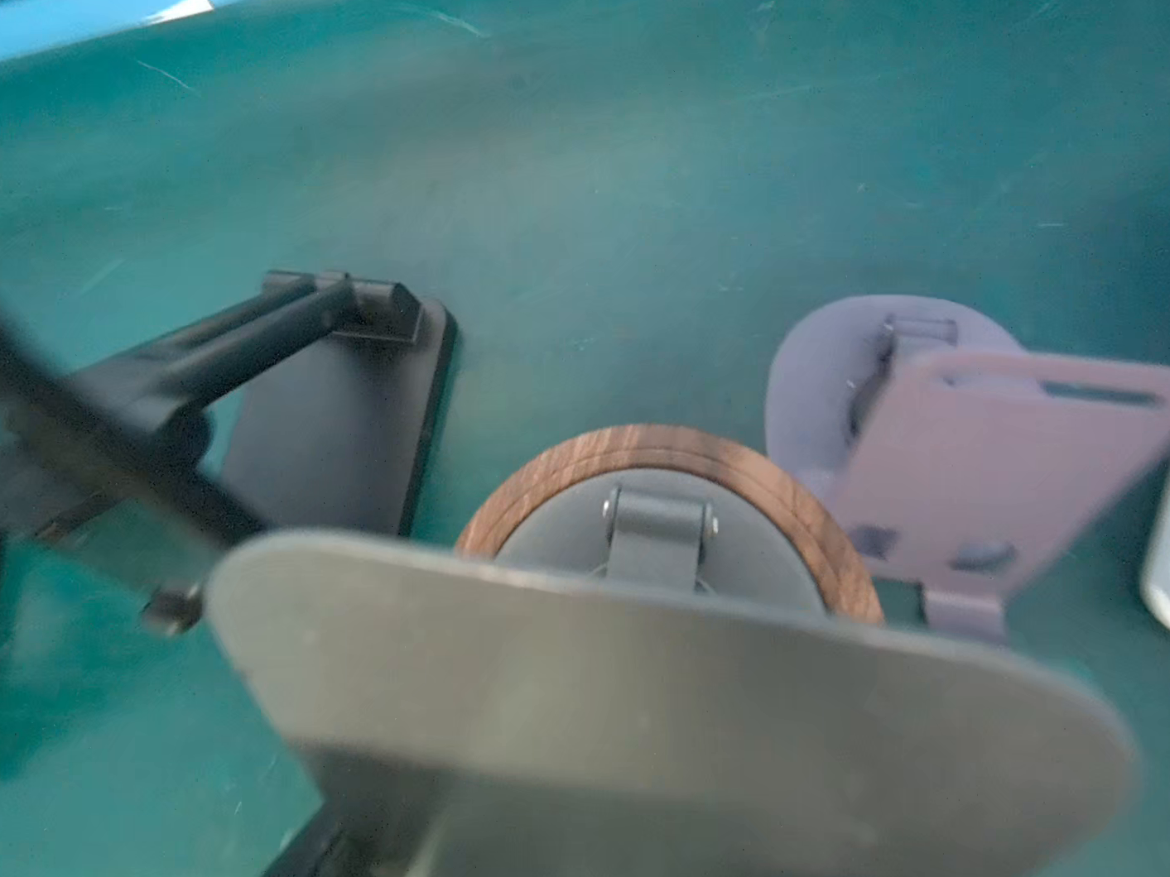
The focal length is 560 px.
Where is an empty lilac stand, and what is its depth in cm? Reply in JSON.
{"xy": [996, 458], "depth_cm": 12.1}
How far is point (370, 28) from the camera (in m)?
0.250
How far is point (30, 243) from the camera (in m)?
0.243
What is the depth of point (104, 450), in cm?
8.1
